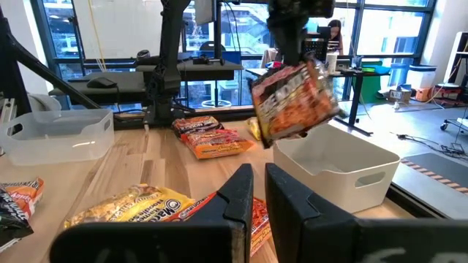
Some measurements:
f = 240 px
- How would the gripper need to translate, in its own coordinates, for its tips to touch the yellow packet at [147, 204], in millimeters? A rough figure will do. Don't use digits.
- Left by one hundred forty millimetres, down by one hundred fifty-seven millimetres, forward by one hundred eighty-one millimetres.
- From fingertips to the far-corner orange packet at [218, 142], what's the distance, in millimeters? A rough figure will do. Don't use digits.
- Four hundred twenty-four millimetres.
